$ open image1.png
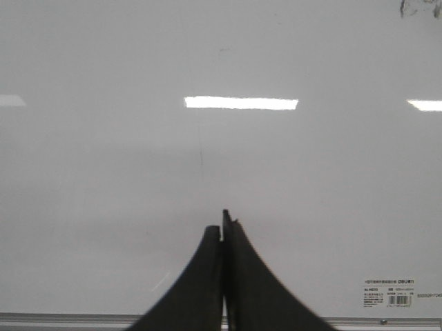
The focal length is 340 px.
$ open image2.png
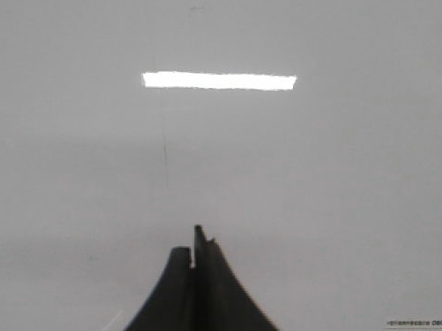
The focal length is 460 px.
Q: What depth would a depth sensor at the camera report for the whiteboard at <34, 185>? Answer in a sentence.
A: The whiteboard at <34, 185> sits about 30.5 cm away.
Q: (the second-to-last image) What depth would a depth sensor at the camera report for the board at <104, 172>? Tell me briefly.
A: Maybe 31.2 cm.
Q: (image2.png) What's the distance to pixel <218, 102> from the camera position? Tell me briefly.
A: 30.9 cm or so.
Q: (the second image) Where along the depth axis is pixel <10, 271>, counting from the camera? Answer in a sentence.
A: That's 31.1 cm.
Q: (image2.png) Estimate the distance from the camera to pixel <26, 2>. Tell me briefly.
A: Maybe 29.2 cm.
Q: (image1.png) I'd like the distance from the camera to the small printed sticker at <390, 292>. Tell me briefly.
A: Estimated at 32.9 cm.
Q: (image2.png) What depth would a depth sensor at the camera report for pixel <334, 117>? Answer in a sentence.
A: It's roughly 31.8 cm from the lens.
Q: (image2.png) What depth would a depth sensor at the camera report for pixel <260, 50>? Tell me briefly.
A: Roughly 30.8 cm from the viewpoint.
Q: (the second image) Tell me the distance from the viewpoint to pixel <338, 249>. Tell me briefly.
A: 32.8 cm, roughly.
